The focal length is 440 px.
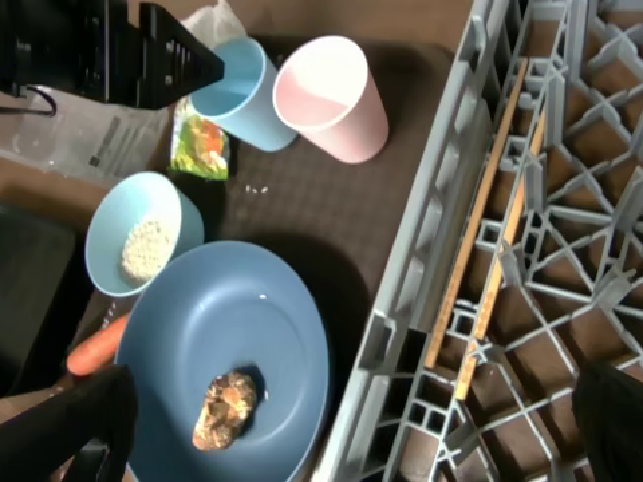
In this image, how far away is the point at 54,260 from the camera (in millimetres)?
536

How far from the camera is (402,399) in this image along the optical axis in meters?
0.296

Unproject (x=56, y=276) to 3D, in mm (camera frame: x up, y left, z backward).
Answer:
(-41, 306, -525)

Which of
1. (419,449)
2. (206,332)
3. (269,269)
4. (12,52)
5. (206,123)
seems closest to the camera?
(12,52)

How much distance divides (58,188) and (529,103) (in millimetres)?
554

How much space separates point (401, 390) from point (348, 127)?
0.188 meters

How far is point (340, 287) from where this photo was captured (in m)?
0.356

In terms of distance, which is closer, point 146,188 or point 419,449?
point 419,449

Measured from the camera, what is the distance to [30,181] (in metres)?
0.606

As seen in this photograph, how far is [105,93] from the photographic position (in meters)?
0.284

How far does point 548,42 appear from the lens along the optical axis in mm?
326

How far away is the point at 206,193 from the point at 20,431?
0.399 meters

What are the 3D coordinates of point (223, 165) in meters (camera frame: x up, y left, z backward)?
(0.074, 0.095, -0.431)

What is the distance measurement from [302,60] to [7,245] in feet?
1.591

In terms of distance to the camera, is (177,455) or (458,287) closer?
(458,287)

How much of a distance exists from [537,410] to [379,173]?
213 millimetres

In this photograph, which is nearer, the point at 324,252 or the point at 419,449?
the point at 419,449

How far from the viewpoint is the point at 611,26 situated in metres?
0.293

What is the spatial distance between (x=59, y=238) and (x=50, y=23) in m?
0.341

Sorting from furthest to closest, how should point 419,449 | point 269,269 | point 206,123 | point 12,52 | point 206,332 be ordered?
point 206,123 → point 206,332 → point 269,269 → point 419,449 → point 12,52

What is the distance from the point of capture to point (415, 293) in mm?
266

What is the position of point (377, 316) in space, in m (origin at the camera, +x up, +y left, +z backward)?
(-0.042, -0.031, -0.239)

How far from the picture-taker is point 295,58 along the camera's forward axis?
0.333m
